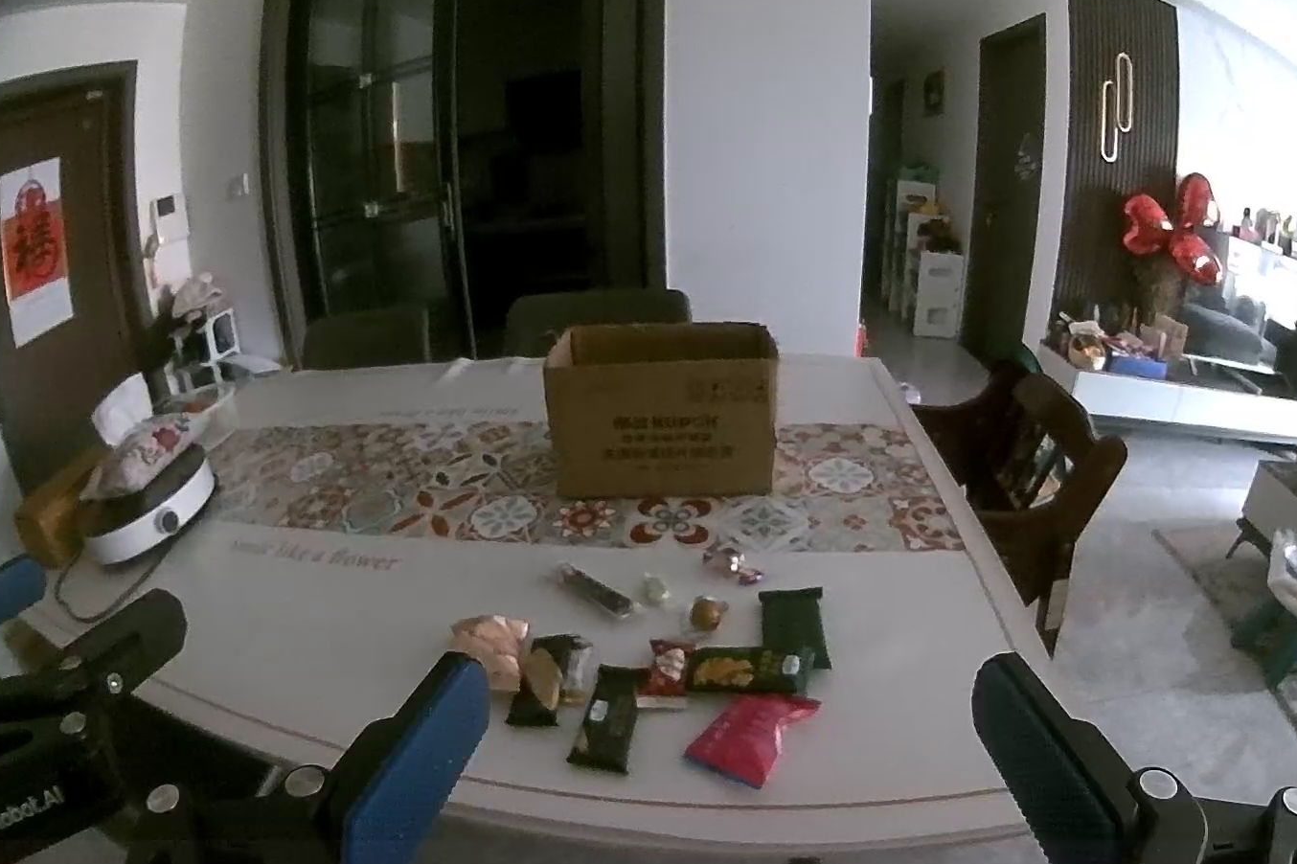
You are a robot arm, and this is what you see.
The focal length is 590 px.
- If a camera's view just spans the box at (651,406), would the red pouch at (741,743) at that same distance fit inside it too?
= yes
- If you wanted to hide one of these under the other, which would go on top, the box at (651,406) or the red pouch?
= the box
